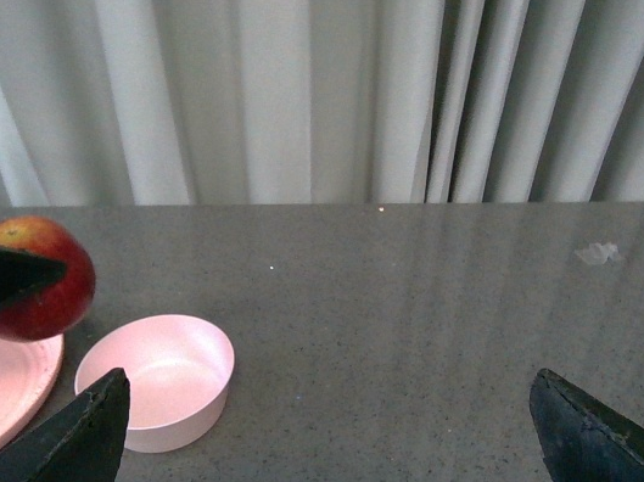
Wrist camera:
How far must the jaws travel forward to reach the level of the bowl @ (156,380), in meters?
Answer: Approx. 0.237m
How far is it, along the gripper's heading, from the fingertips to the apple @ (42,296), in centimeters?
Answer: Approx. 17.3cm
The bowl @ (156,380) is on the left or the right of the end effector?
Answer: Left
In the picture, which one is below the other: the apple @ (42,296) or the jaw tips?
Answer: The jaw tips
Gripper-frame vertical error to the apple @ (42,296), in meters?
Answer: 0.091m down
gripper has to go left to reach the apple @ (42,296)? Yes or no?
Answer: Yes
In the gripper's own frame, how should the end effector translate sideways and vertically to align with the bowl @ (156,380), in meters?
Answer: 0.123m left, 0.217m down
